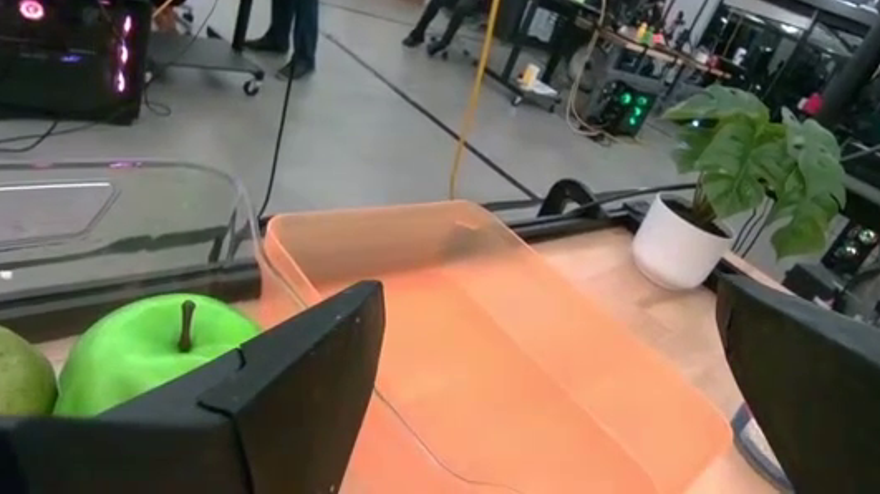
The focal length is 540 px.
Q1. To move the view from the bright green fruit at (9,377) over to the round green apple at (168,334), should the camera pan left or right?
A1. Right.

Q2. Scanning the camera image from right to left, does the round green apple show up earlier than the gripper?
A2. No.

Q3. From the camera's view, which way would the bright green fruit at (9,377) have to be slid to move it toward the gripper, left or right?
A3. Right.

